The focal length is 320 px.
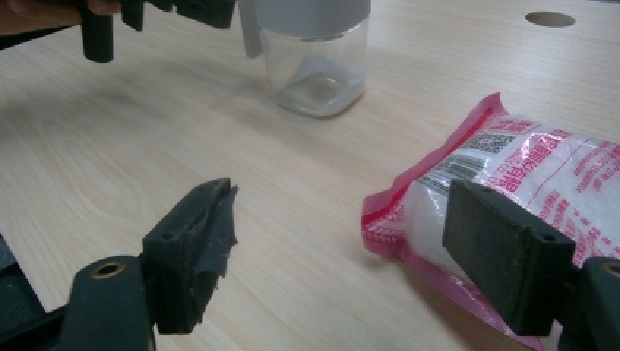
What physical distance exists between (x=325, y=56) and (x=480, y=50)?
19.7 centimetres

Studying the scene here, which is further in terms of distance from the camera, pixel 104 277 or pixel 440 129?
pixel 440 129

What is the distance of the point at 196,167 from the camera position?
0.232 metres

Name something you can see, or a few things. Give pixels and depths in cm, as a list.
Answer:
- pink packet [527, 176]: 14.2 cm

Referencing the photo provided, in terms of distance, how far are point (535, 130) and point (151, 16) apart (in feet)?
1.687

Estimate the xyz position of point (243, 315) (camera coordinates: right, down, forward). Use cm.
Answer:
(-3.2, 6.8, 15.5)

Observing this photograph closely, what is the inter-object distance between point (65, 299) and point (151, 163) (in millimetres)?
104

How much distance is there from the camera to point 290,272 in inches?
6.63

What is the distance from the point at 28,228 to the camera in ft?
0.663

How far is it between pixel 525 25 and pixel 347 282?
1.234 feet

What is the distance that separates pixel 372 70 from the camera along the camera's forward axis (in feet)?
1.023

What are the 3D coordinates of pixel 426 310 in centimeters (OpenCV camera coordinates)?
(5.5, 6.4, 14.9)

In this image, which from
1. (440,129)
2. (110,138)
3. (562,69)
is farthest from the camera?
(562,69)

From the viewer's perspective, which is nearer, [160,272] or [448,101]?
[160,272]

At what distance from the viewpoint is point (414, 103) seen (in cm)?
26.8

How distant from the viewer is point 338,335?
145mm

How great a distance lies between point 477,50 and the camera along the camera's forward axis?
0.327 m

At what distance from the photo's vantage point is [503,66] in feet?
0.983
